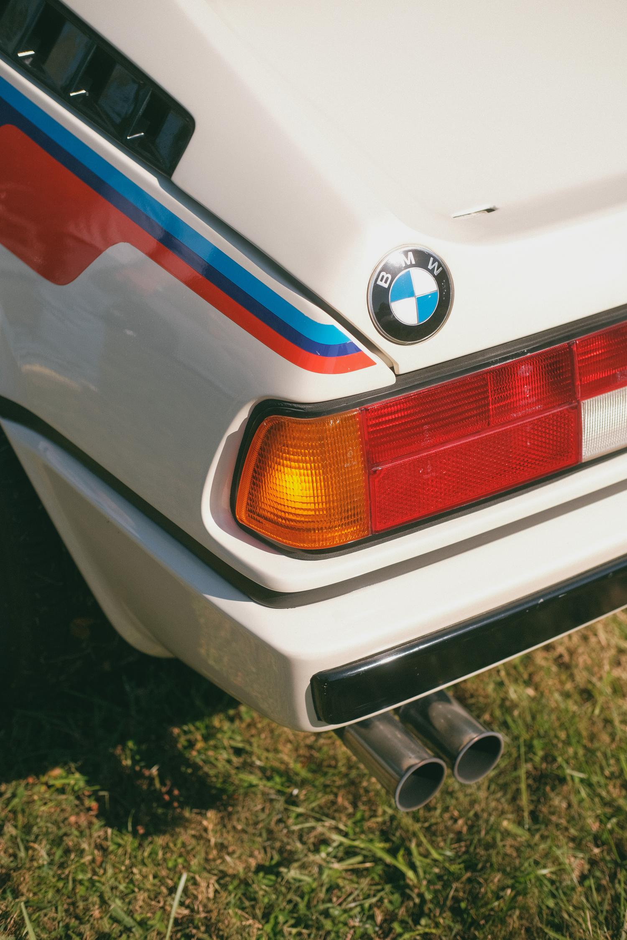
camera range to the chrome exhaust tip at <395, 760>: 121.8 cm
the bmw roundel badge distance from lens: 104.9 cm
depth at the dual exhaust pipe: 122.8 cm
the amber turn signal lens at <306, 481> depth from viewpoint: 108.7 cm
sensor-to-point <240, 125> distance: 107.0 cm
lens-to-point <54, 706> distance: 160.4 cm
